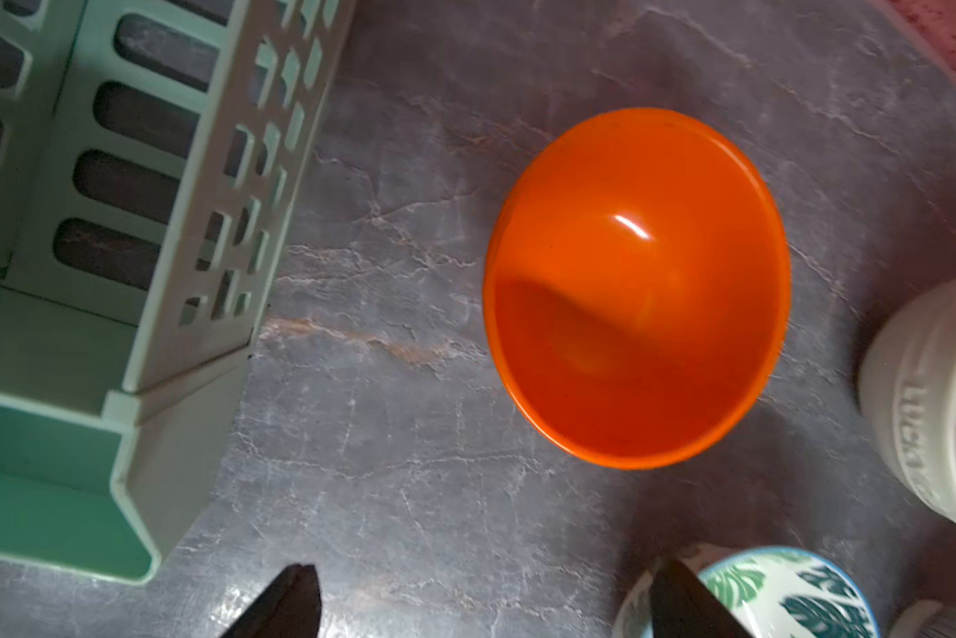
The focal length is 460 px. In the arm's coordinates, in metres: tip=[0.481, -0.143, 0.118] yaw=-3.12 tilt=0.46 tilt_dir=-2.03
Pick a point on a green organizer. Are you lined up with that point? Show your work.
Green organizer: pixel (38, 389)
Spot straight below the gripper: (427, 429)
Offset right in the image ≈ -0.090 m
Offset up in the image ≈ 0.038 m
Image right, in the arm's axes = (cos(yaw), sin(yaw)) = (cos(-3.12), sin(-3.12)) = (-1.000, -0.022)
Image up, in the arm's axes = (-sin(yaw), cos(yaw)) = (0.022, -1.000)
Move = offset right * image right + offset up * image up = -0.090 * (-1.000, -0.022) + 0.038 * (0.022, -1.000) = (0.091, -0.036) m
Target = tip + move = (0.481, -0.143) + (0.091, -0.036) = (0.572, -0.179) m
Length of the move = sqrt(0.091^2 + (-0.036)^2) = 0.098 m
Lined up (within 0.02 m)? 0.098 >= 0.02, so no
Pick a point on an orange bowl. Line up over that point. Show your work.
Orange bowl: pixel (636, 280)
Spot straight below the gripper: (427, 429)
Offset right in the image ≈ 0.087 m
Offset up in the image ≈ 0.059 m
Image right, in the arm's axes = (cos(yaw), sin(yaw)) = (cos(-3.12), sin(-3.12)) = (-1.000, -0.022)
Image up, in the arm's axes = (-sin(yaw), cos(yaw)) = (0.022, -1.000)
Move = offset right * image right + offset up * image up = 0.087 * (-1.000, -0.022) + 0.059 * (0.022, -1.000) = (-0.086, -0.061) m
Target = tip + move = (0.481, -0.143) + (-0.086, -0.061) = (0.395, -0.204) m
Length of the move = sqrt((-0.086)^2 + (-0.061)^2) = 0.105 m
Lined up before the move (within 0.02 m)? 0.105 >= 0.02, so no
